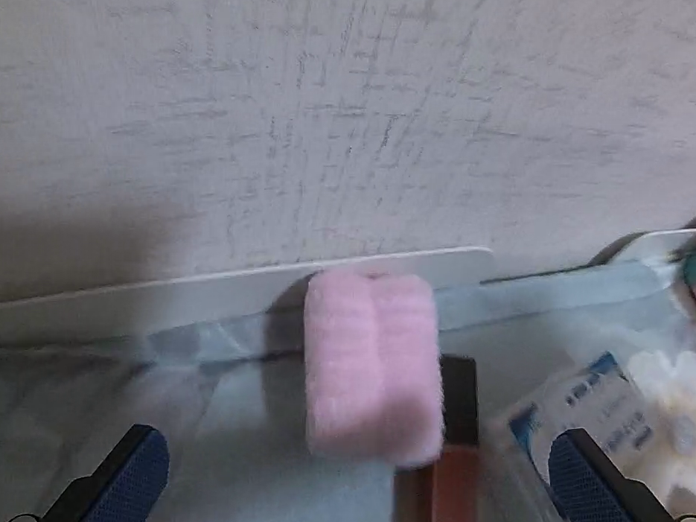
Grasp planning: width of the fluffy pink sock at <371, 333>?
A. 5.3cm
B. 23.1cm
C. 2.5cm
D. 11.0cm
A
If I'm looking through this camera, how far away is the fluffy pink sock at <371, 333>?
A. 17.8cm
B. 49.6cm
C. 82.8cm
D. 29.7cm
A
